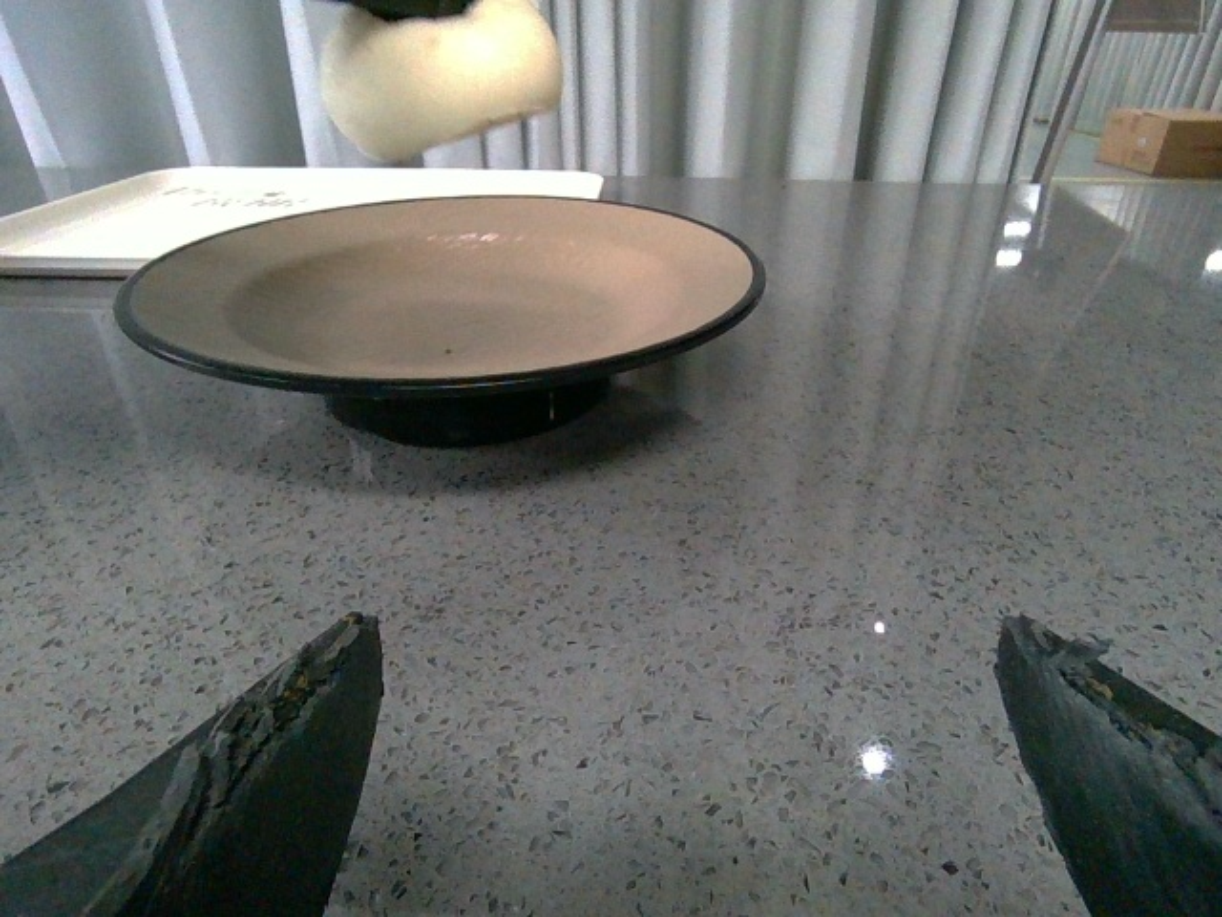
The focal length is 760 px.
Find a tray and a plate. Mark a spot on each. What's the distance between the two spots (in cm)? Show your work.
Tray: at (107, 230), depth ≈ 51.4 cm
Plate: at (455, 295), depth ≈ 33.8 cm
Offset across the image ≈ 28.8 cm
Depth offset = 51.4 - 33.8 = 17.6 cm
Straight-line distance = sqrt(offset across the image^2 + depth offset^2) = sqrt(28.8^2 + 17.6^2) = 33.8 cm
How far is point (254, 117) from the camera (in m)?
0.702
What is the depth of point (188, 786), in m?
0.067
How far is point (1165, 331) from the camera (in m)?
0.358
